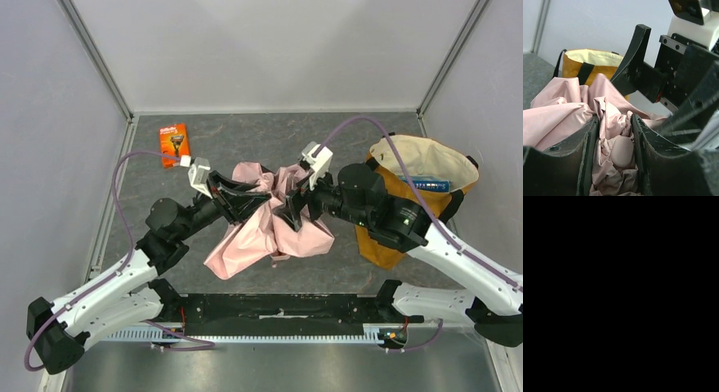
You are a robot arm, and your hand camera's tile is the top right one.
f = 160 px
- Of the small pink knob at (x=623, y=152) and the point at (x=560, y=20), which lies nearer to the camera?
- the small pink knob at (x=623, y=152)
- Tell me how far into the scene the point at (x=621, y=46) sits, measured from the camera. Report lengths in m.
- 0.743 meters
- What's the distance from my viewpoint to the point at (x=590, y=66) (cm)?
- 44.8 centimeters
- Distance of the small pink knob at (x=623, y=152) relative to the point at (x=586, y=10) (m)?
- 0.778 meters
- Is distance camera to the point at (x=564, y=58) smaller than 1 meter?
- yes
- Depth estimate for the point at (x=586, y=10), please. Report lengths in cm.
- 73.4 centimeters
